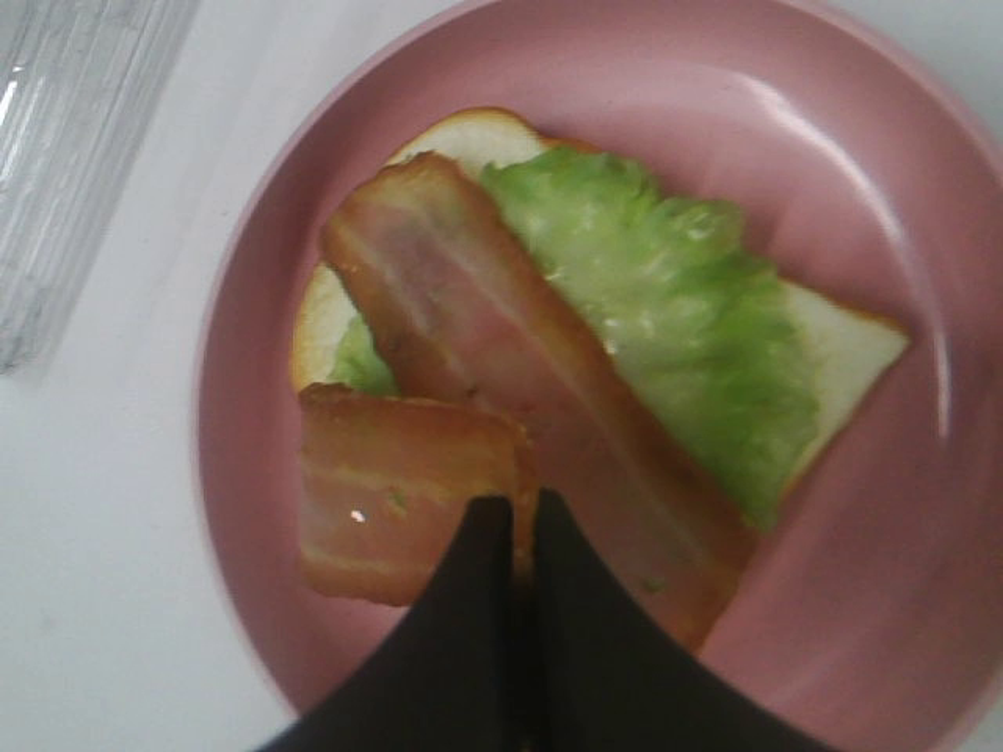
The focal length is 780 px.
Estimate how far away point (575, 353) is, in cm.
17.6
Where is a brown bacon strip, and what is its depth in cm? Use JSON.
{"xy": [472, 329], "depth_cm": 18.3}
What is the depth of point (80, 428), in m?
0.25
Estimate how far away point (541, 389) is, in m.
0.18
